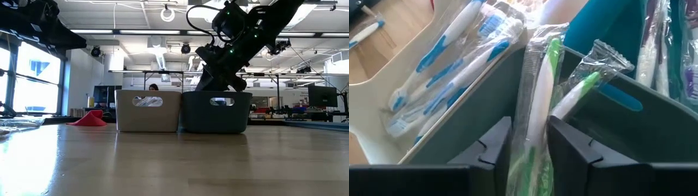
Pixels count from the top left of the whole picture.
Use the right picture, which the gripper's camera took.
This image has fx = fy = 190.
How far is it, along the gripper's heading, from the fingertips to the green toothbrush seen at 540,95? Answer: 15 mm
